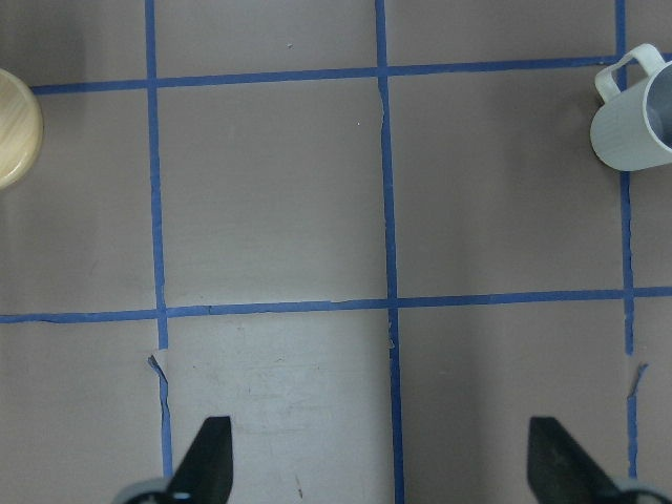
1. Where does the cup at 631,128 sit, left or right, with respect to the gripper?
right
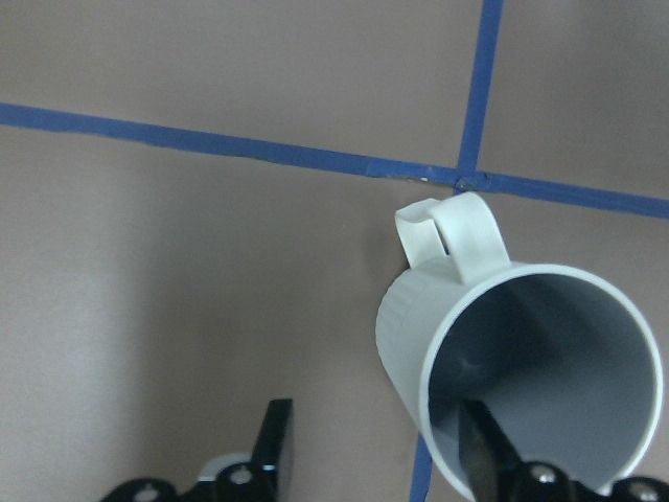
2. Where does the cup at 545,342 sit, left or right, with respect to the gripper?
right
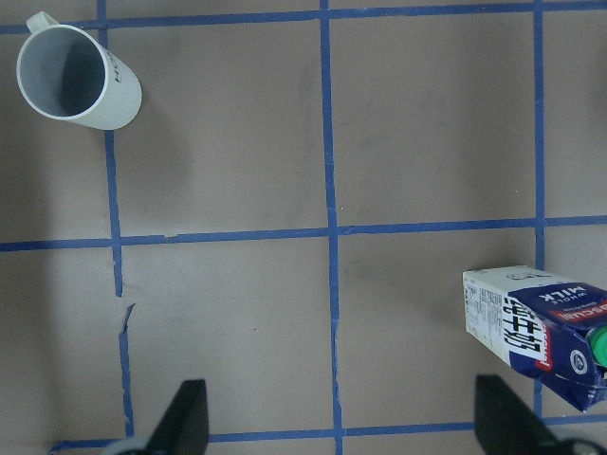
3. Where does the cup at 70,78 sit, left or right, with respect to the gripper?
left
